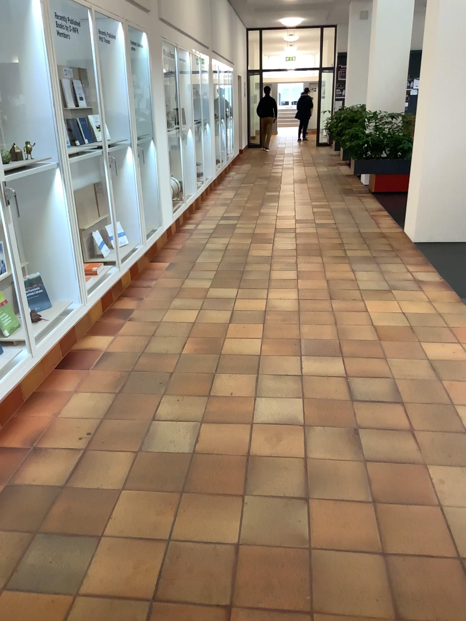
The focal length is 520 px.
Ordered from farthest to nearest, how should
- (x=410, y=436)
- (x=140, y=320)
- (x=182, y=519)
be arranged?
(x=140, y=320)
(x=410, y=436)
(x=182, y=519)

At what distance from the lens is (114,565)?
177cm

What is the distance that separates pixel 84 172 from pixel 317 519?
3.64 metres

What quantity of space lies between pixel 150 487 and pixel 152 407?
61 centimetres

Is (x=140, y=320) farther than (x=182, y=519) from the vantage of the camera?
Yes

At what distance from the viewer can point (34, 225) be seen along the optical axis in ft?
9.66

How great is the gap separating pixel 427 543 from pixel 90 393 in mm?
1821

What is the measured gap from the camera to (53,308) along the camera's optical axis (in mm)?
3428

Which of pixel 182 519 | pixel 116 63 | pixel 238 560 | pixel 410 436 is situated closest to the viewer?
pixel 238 560

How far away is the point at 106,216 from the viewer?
16.0ft

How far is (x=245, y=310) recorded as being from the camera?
3916 millimetres

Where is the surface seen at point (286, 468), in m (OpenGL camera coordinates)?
(0.23, -0.71, -2.22)

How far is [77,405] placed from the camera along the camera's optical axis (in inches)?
107

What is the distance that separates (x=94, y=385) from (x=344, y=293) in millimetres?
2175

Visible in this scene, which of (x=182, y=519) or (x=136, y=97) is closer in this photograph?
(x=182, y=519)

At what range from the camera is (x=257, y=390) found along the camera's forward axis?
2834 millimetres

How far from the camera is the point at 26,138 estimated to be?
3242 millimetres

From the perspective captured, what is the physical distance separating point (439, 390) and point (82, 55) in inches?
151

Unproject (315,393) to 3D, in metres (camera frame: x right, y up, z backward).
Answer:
(0.45, -0.48, -2.79)

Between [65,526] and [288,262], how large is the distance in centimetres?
349

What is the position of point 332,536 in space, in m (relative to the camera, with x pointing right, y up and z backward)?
(0.36, -0.84, -1.86)

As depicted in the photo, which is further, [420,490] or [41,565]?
[420,490]

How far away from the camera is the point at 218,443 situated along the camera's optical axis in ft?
7.85
